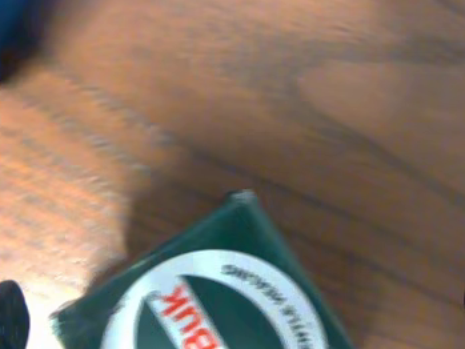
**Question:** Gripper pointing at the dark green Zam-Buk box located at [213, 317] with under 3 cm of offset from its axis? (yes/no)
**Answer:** Yes.

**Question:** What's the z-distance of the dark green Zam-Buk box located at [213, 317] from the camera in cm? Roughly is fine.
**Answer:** Looks like 11 cm.

